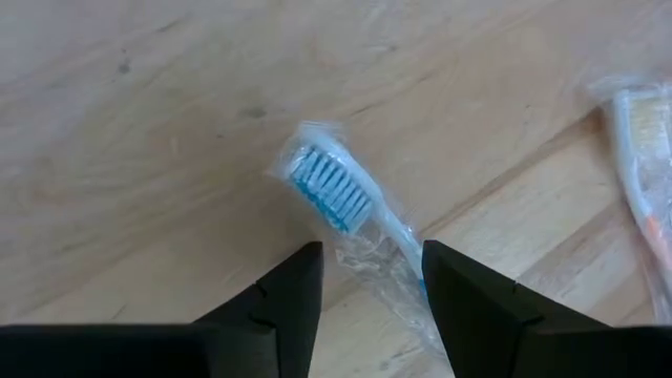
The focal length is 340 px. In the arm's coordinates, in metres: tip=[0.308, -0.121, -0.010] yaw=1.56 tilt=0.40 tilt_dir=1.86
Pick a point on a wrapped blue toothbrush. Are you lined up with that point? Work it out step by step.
Wrapped blue toothbrush: at (335, 191)
Where the gripper would land: (370, 251)
Offset right in the picture ≈ -0.012 m
Offset up in the picture ≈ 0.022 m
Picture right, in the arm's axes = (cos(yaw), sin(yaw)) = (cos(1.56), sin(1.56)) = (0.011, 1.000)
Picture up, in the arm's axes = (-sin(yaw), cos(yaw)) = (-1.000, 0.011)
Move = offset right * picture right + offset up * picture up = -0.012 * (0.011, 1.000) + 0.022 * (-1.000, 0.011) = (-0.022, -0.012) m
New position = tip + move = (0.308, -0.121) + (-0.022, -0.012) = (0.286, -0.133) m
Length of the move = sqrt((-0.022)^2 + (-0.012)^2) = 0.025 m
Lined up (within 0.02 m)? 0.025 >= 0.02, so no
